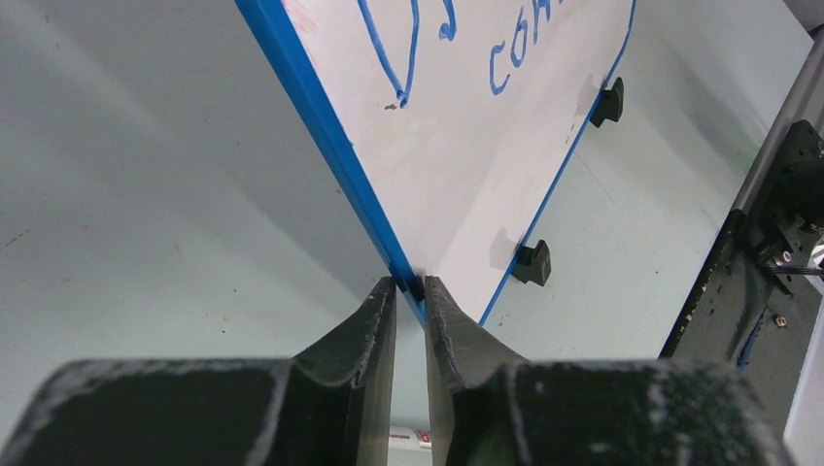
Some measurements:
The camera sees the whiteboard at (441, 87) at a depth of 12cm.
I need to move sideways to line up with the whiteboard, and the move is 1cm right.
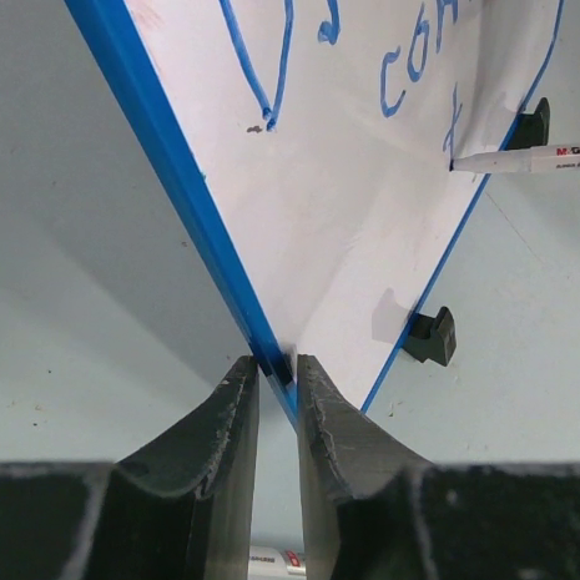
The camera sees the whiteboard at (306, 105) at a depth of 12cm.
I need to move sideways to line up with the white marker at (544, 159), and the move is 10cm right.
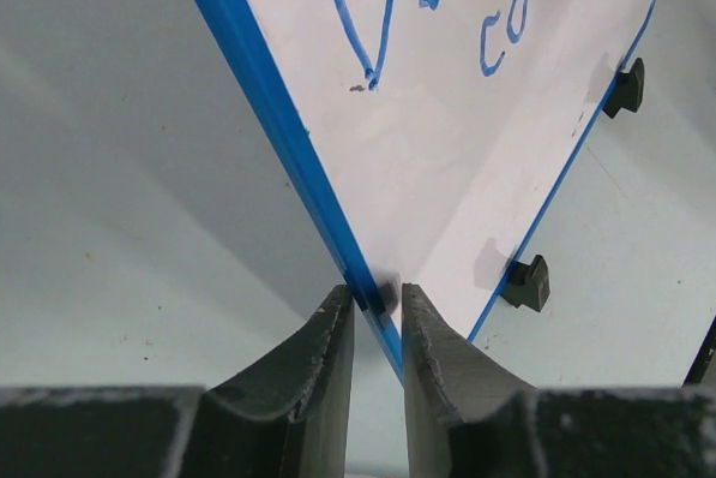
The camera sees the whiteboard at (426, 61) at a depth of 12cm.
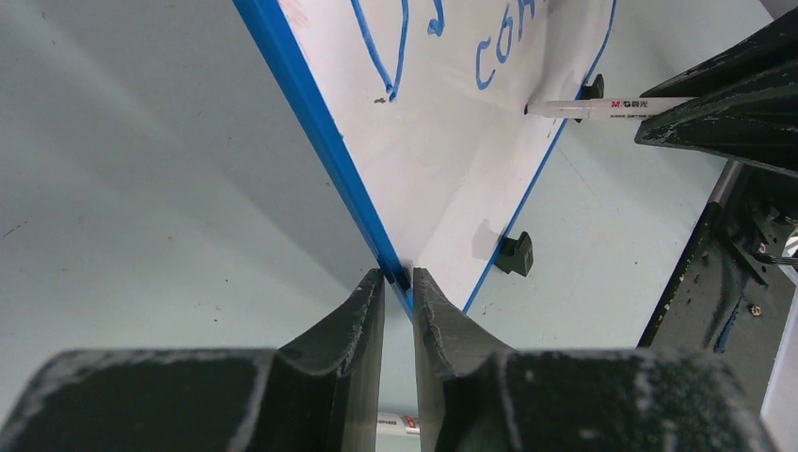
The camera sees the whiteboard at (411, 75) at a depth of 12cm.
